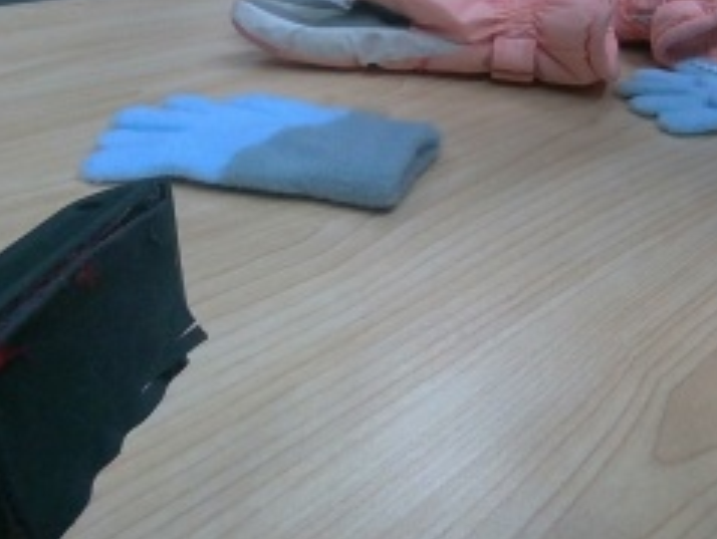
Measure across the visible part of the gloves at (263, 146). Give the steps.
Actual size ≈ 13.6 cm
Opposite edges: (107, 131), (428, 163)
Size in pixels = sqrt((428 - 107)^2 + (163 - 131)^2) = 323 px
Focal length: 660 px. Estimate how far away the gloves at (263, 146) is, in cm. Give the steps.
Depth = focal length * actual size / size in pixels = 660 * 13.6 / 323 = 27.8 cm
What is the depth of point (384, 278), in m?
0.207
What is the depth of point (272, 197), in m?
0.245
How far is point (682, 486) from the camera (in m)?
0.149
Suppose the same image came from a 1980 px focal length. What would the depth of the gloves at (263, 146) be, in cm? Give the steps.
Depth = focal length * actual size / size in pixels = 1980 * 13.6 / 323 = 83.4 cm
